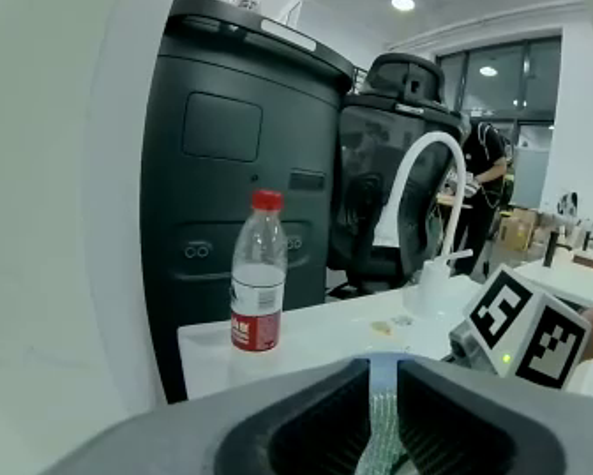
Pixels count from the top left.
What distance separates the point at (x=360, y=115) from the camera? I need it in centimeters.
I'd say 85cm.

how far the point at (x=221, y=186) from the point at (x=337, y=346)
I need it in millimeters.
396mm or so.

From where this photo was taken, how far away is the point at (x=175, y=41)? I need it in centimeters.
It's 46cm away.

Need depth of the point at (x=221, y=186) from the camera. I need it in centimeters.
Depth: 58cm.

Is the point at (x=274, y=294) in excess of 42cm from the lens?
no

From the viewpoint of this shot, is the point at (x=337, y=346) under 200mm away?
no

